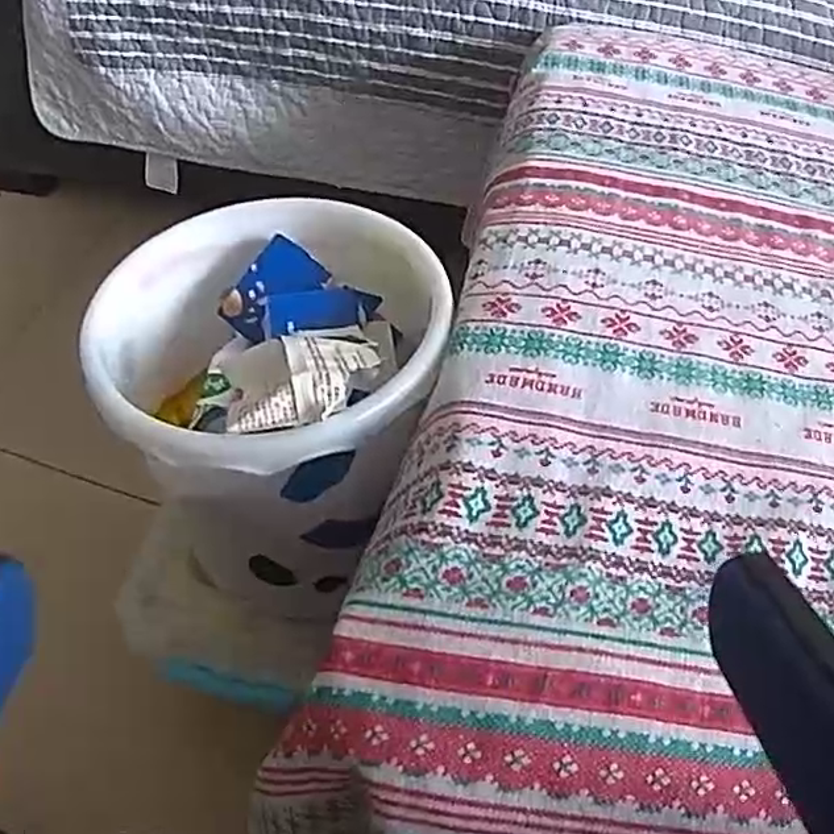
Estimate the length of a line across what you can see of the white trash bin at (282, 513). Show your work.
Real size ≈ 19.4 cm
Opposite edges: (187, 522), (321, 199)
Apparent size = √((321 - 187)² + (522 - 199)²) = 350 px
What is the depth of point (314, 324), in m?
0.42
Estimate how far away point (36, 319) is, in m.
0.86
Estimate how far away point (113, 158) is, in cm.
92.2
